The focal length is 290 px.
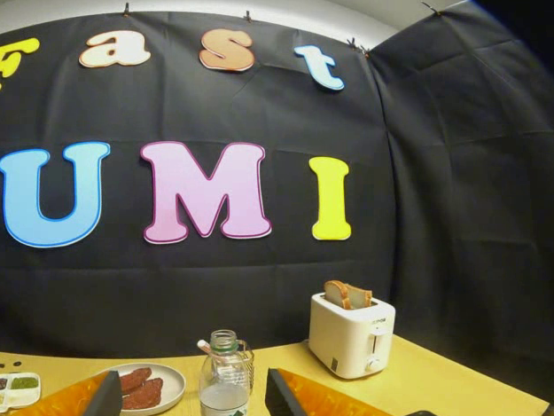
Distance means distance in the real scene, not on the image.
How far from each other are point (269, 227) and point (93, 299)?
503 millimetres

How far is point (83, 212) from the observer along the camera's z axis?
1.880 ft

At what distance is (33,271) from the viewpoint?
1.618 ft

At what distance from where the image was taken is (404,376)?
0.459 metres

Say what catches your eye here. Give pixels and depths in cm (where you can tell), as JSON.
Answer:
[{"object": "white toaster", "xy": [351, 335], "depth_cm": 47.9}, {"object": "small divided dish", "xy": [5, 390], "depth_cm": 24.8}, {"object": "clear plastic bottle", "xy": [224, 404]}, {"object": "clear glass cup", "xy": [247, 359]}]

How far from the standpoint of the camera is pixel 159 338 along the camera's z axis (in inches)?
23.52

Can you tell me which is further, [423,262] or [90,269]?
[423,262]

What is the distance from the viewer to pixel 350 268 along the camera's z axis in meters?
0.911

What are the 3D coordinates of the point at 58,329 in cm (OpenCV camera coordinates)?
(-51.6, 32.5, 49.1)

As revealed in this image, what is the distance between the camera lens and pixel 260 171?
31.95 inches

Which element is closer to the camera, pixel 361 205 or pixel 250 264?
pixel 250 264

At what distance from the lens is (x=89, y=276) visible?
554mm

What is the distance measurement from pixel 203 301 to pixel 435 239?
857 mm

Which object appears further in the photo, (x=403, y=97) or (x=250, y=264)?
(x=403, y=97)

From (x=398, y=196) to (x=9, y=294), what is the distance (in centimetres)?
133.1

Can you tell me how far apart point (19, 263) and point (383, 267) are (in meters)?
1.139

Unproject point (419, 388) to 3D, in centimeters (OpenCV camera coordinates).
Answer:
(30.6, 35.5, 39.9)

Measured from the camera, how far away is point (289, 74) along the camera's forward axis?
0.959 metres
